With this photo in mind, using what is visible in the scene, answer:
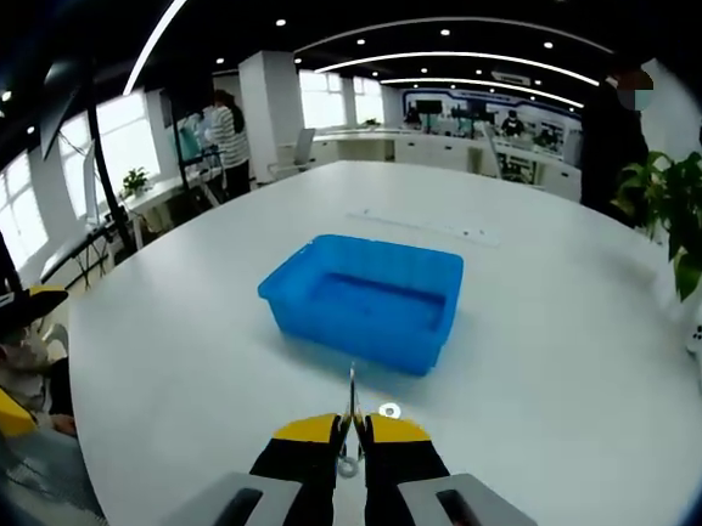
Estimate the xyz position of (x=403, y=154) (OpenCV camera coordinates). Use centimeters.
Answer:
(54.4, -114.9, 250.6)

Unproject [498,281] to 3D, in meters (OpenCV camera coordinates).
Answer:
(0.185, 0.019, 0.286)

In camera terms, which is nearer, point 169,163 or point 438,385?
point 438,385

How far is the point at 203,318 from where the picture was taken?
267 mm

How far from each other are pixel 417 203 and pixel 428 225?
121 millimetres

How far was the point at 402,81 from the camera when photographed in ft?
16.150

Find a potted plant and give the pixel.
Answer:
(686, 222)

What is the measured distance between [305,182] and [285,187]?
67mm

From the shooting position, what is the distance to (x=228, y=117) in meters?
1.653

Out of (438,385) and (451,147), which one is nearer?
(438,385)

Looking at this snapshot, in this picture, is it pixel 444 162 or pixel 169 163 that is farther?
pixel 169 163

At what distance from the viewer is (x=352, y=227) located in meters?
0.443

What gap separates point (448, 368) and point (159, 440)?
260mm

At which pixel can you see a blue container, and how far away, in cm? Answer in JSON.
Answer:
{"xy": [365, 298], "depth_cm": 27.2}

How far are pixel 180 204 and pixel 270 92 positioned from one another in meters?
2.267

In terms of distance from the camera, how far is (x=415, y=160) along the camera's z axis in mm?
2461

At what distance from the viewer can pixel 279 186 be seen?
0.787 meters

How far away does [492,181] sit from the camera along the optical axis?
72.5cm

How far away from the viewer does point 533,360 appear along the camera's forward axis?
7.12 inches

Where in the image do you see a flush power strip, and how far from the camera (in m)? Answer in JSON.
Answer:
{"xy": [426, 227], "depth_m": 0.425}
